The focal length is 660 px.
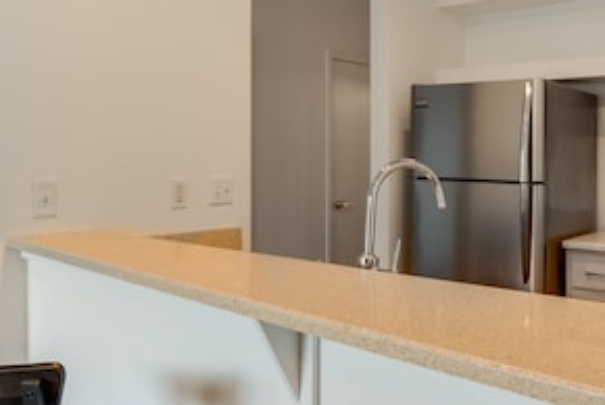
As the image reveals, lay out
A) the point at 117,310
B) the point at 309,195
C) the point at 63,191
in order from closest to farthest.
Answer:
the point at 117,310, the point at 63,191, the point at 309,195

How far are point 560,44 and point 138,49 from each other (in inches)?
93.0

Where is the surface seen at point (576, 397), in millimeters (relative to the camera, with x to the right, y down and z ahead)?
(320, 227, 735)

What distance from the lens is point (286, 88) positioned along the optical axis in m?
4.44

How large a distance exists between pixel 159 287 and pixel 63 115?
1026 mm

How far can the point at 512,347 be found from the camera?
885 mm

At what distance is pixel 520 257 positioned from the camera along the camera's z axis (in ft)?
9.69

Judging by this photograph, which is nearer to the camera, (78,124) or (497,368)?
(497,368)

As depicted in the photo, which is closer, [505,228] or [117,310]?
[117,310]

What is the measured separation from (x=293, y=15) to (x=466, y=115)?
1.78 meters

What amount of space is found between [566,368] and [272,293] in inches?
23.8

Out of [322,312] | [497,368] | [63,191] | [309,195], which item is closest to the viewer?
[497,368]

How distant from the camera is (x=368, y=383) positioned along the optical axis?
119cm

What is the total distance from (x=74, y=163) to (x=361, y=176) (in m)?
2.98

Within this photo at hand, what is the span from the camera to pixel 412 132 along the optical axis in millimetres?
3440

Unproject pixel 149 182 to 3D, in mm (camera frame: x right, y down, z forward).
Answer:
(-541, -70, 2435)

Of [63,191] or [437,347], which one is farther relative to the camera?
[63,191]

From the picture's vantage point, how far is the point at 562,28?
11.7 ft

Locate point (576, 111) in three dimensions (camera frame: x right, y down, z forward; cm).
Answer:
(138, -46, 320)

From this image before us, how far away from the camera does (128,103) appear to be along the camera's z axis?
2375mm

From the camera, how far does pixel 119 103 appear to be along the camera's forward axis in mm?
2355

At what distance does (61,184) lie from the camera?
7.28ft

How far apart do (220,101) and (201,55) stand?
0.19m
